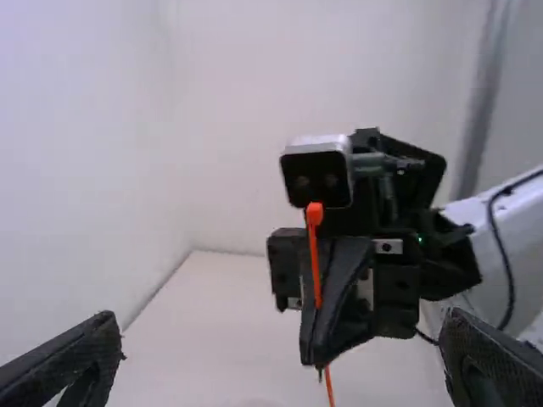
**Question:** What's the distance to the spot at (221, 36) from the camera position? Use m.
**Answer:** 0.85 m

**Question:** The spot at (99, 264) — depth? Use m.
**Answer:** 0.67 m

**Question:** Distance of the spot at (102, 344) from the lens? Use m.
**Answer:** 0.08 m

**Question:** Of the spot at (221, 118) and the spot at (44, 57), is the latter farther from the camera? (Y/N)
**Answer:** N

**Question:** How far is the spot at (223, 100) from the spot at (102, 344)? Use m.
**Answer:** 0.89 m

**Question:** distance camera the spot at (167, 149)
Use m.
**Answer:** 0.91 m

